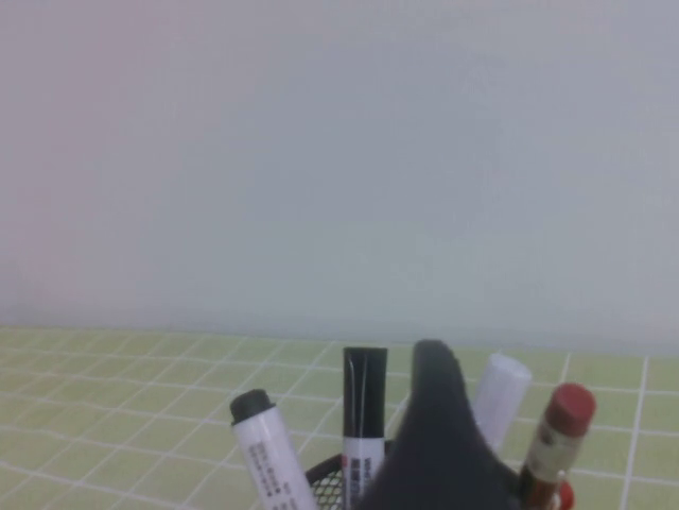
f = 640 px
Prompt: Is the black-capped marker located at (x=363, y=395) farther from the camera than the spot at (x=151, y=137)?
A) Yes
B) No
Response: B)

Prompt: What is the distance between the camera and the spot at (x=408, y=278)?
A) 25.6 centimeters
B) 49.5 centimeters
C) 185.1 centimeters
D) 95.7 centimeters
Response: B)

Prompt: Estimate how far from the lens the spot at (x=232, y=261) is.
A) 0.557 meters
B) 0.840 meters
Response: A)

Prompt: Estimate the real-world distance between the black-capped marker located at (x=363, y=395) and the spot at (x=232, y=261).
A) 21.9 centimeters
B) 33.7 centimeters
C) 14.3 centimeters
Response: B)

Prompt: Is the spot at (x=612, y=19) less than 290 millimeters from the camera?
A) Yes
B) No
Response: B)

